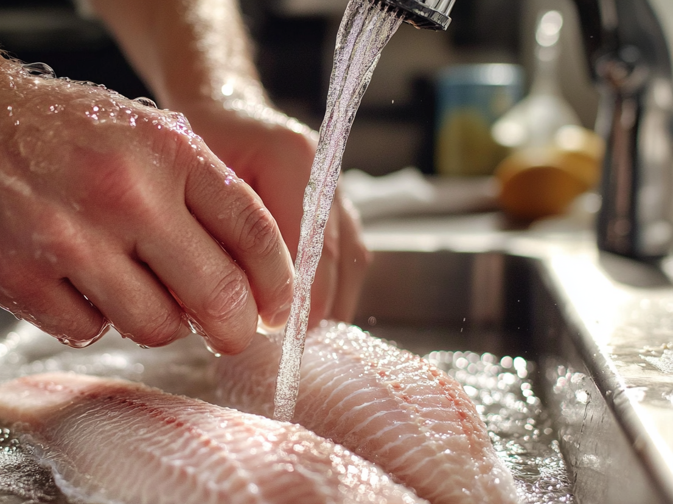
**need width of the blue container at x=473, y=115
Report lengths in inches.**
Around 3.4 in across.

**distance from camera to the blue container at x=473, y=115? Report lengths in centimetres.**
I'd estimate 112.8 cm.

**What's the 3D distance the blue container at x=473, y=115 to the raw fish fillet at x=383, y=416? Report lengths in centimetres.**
It's about 74.4 cm.

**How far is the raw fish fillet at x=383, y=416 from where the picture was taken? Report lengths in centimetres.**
It's 43.4 cm away.

